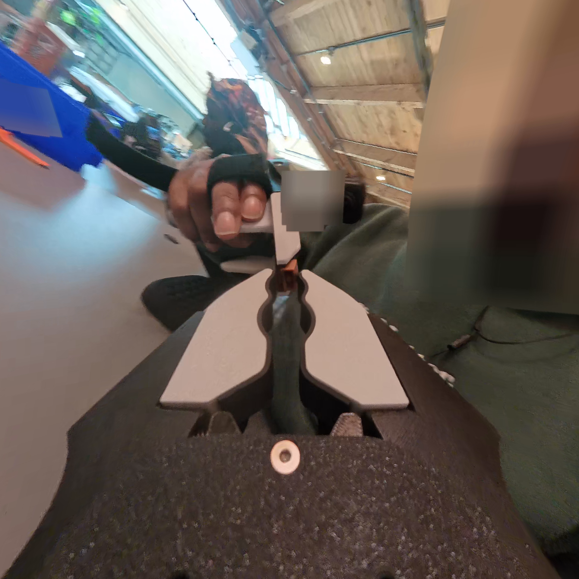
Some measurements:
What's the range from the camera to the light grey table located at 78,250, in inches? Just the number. 10.7
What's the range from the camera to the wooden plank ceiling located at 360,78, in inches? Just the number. 141.1
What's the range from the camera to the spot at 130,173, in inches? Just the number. 7.7
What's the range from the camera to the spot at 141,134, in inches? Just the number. 38.4
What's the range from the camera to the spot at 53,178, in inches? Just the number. 14.5
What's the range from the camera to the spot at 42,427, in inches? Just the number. 5.1
